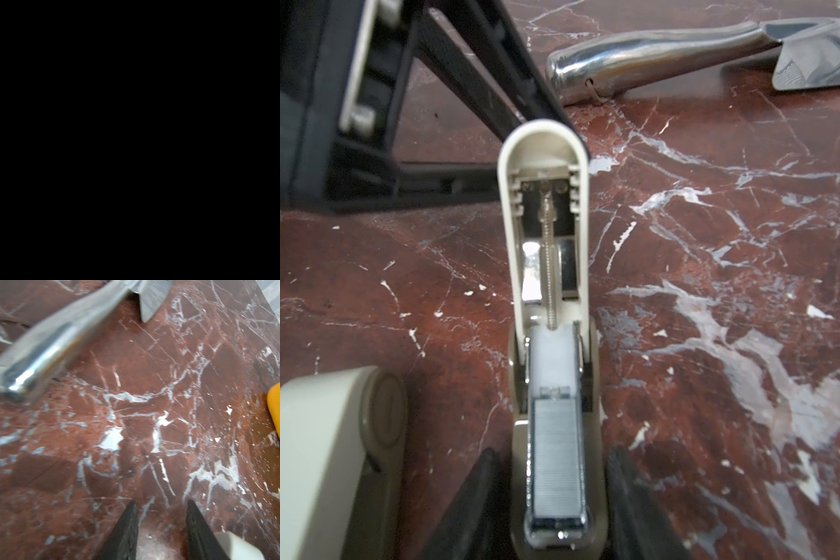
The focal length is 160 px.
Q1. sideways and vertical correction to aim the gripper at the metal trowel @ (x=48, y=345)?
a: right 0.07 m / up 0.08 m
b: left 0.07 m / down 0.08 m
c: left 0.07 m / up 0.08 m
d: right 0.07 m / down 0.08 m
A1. c

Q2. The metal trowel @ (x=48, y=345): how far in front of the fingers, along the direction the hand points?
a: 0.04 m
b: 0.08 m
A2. a

